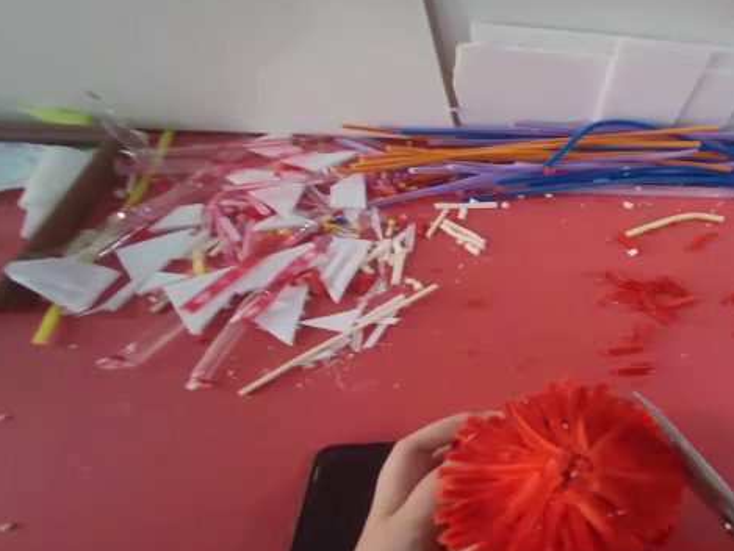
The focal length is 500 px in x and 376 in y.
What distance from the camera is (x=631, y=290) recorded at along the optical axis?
1.164 feet

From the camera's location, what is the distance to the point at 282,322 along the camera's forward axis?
0.420 m

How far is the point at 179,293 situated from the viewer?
454 millimetres

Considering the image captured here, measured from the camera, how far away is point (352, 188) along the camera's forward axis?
1.609 ft

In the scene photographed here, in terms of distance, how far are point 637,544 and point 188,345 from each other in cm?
34.2

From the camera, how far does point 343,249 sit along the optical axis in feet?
1.470

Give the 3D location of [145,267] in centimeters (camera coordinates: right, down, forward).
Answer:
(-14.3, -0.6, 48.6)

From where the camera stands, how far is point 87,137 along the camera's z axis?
0.561 metres

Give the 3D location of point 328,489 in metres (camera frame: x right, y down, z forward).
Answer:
(-0.021, 0.168, 0.331)

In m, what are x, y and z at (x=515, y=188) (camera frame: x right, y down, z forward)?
(0.123, -0.106, 0.447)

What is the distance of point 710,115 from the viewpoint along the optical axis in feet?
1.301

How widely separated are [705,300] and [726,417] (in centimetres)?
12.3

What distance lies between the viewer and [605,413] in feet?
0.671

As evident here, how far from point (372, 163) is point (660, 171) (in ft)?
0.835

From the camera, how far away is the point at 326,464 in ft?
1.123

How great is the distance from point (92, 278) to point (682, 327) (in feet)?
1.423
